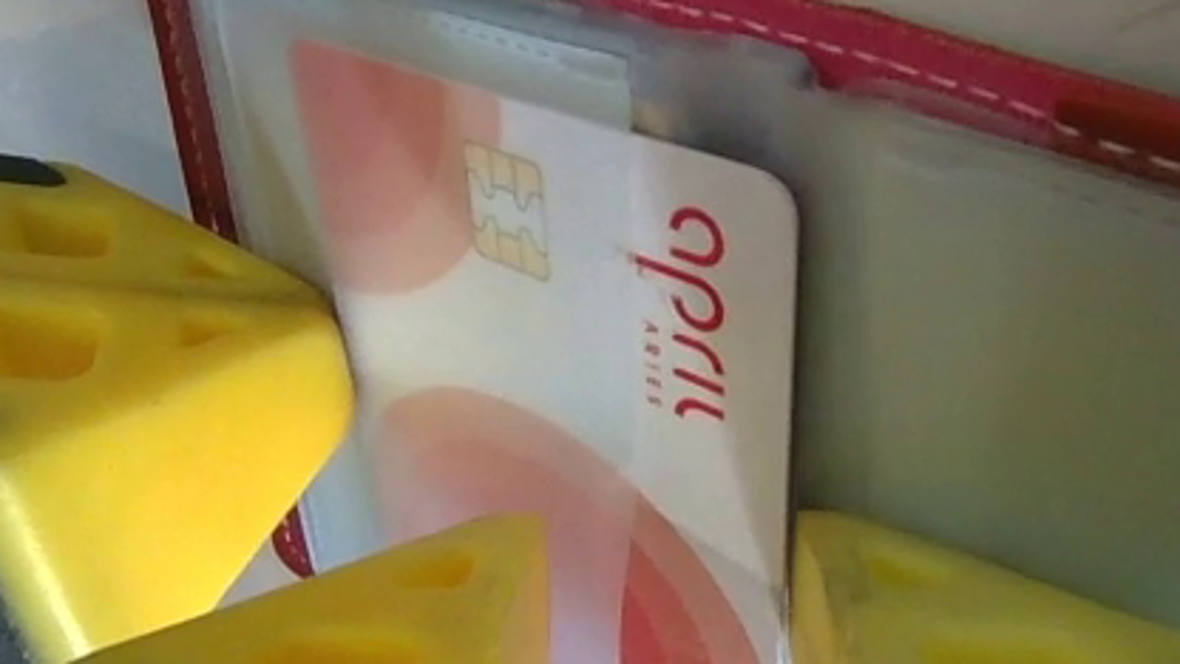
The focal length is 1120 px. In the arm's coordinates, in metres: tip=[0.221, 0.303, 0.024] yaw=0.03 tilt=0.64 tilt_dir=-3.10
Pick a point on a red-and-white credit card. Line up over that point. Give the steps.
Red-and-white credit card: at (605, 341)
Spot straight below the gripper: (696, 543)
Offset right in the image ≈ -0.009 m
Offset up in the image ≈ 0.017 m
Image right, in the arm's axes = (cos(yaw), sin(yaw)) = (cos(0.03), sin(0.03)) = (1.000, 0.030)
Image up, in the arm's axes = (-sin(yaw), cos(yaw)) = (-0.030, 1.000)
Move = offset right × image right + offset up × image up = -0.009 × (1.000, 0.030) + 0.017 × (-0.030, 1.000) = (-0.010, 0.017) m
New position = tip + move = (0.221, 0.303) + (-0.010, 0.017) = (0.211, 0.320) m
Distance to move = √((-0.010)² + 0.017²) = 0.01972 m
Lined up before the move (within 0.02 m)? 0.01972 < 0.02, so yes
